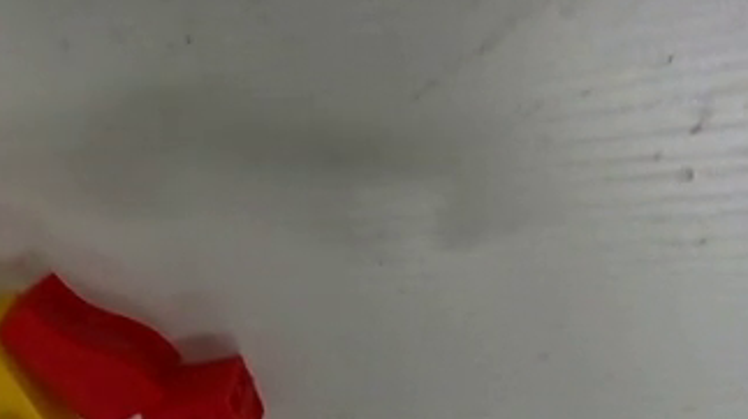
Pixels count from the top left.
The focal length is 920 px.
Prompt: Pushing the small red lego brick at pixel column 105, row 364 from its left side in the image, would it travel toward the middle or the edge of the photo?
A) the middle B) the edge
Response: A

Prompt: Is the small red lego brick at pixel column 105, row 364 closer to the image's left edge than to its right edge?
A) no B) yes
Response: B

